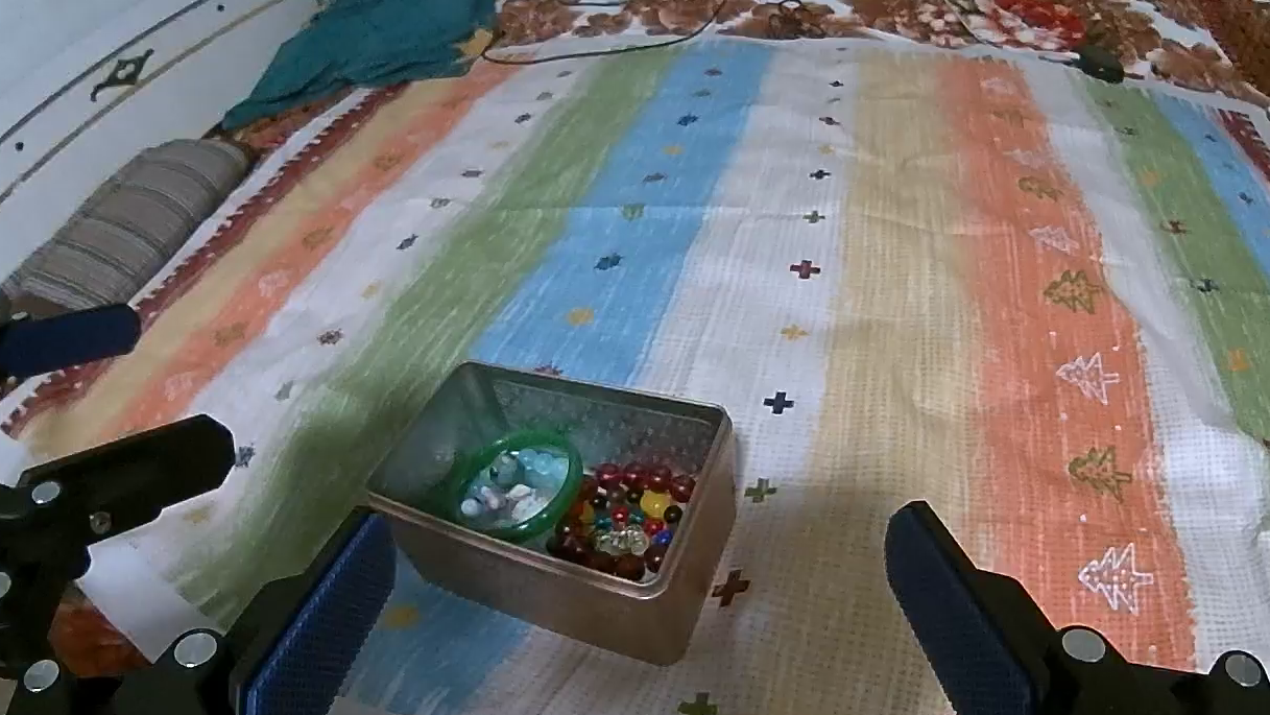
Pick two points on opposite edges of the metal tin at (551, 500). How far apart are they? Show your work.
Actual size ≈ 11.1 cm
Endpoints: (513, 615), (590, 383)
Size in the image = √((590 - 513)² + (615 - 383)²) = 244 px
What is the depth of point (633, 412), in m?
0.29
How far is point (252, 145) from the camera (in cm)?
75.3
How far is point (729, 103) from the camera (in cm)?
62.5
